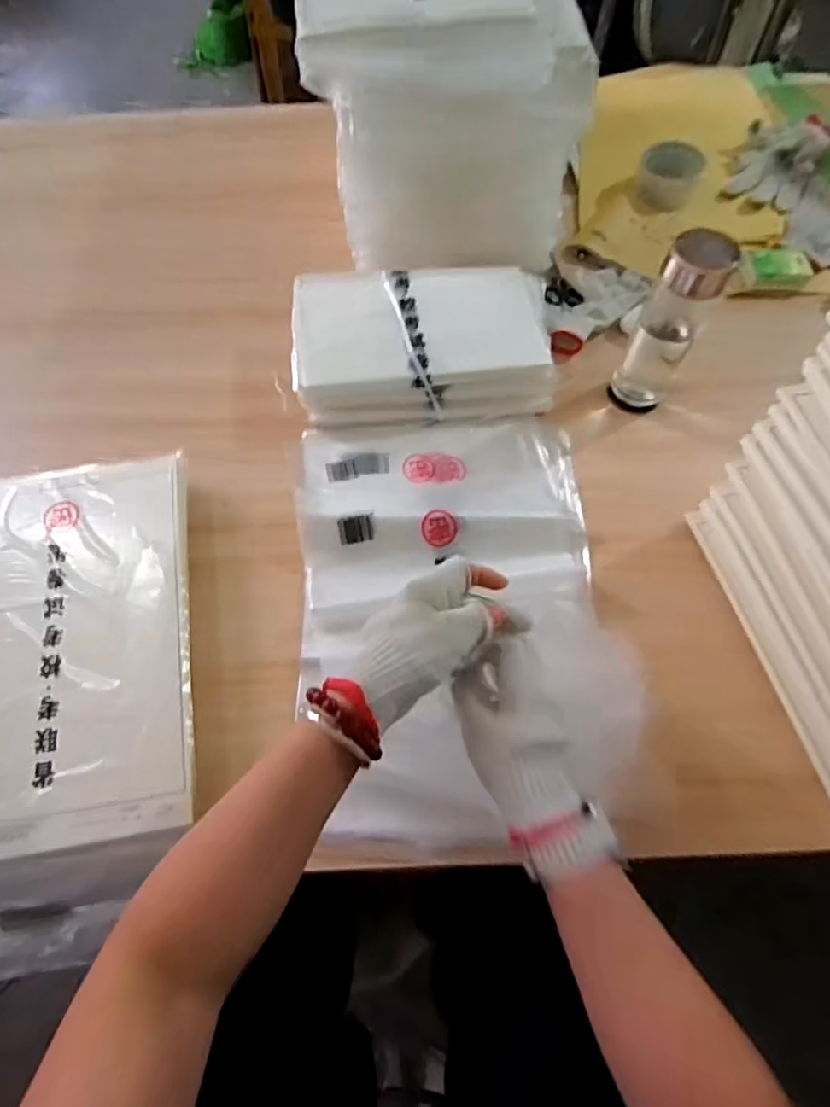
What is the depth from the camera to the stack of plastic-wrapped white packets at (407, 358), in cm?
74.0
